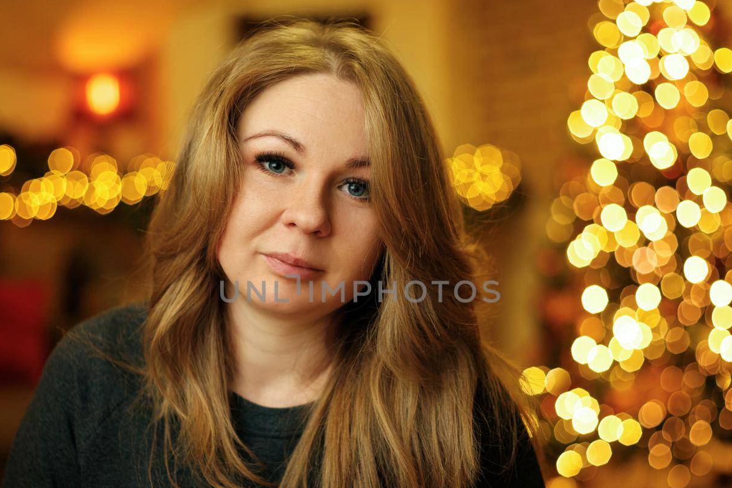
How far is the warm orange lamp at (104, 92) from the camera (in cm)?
414.1
